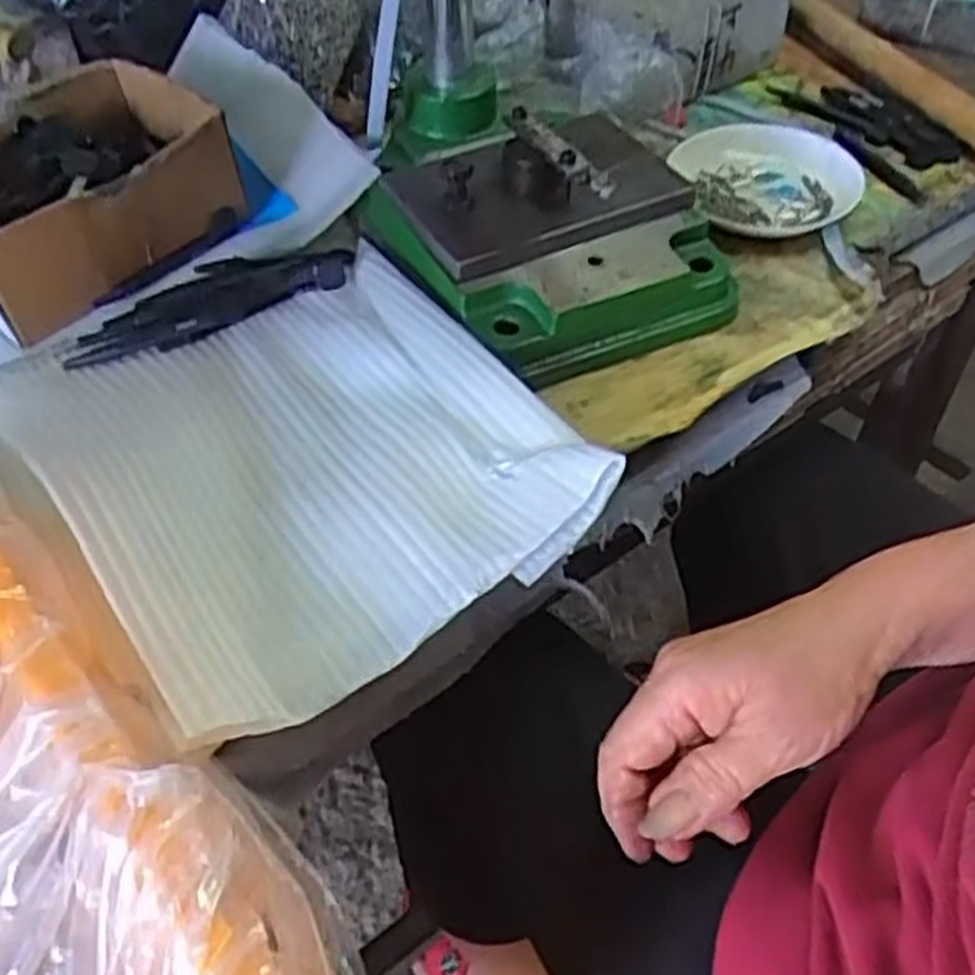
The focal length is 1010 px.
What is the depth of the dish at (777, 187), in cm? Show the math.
Opposite edges: (667, 166), (861, 167)
True size ≈ 12.1 cm
Apparent size = √((861 − 667)² + (167 − 166)²) = 194 px
Distance from the camera = focal length × true size ÷ apparent size = 1010 × 12.1 ÷ 194 = 63.0 cm
